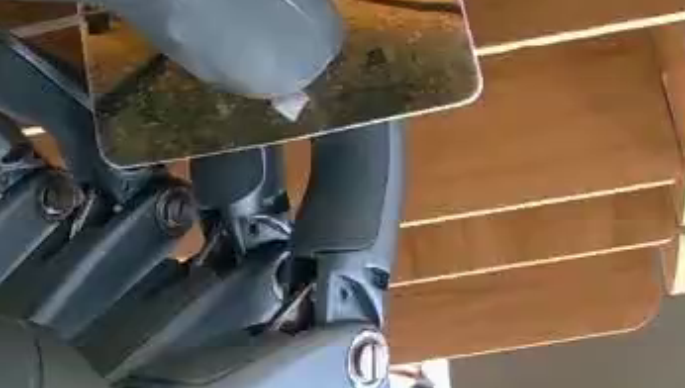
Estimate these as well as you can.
Input: How far would I have to move to get from pixel (634, 305) to pixel (571, 236) in a straight line in centimeters? A rough figure will do. Leave out the unit.
Output: 3
Input: What's the distance between pixel (454, 315) and pixel (634, 276) in centimeters? A rough figure will do. Leave out the unit.
Output: 5
Input: How far into the scene is pixel (634, 305), counting from the camera in centimeters? A rough figure will do. Leave out the unit.
Output: 24
Input: Report the depth value at pixel (454, 315). Give it in centimeters. A rough figure will do. Leave out the unit.
Output: 26
Input: Quick one: depth of pixel (638, 266) in centimeters? A rough figure will do. Leave out the unit.
Output: 25
Input: Estimate the camera's range to pixel (634, 276). Give it in centimeters. A rough figure will do. Leave out the unit.
Output: 25
Input: Could you estimate how far pixel (571, 236) is from the camera in centimeters? A rough figure will do. Leave out the unit.
Output: 23
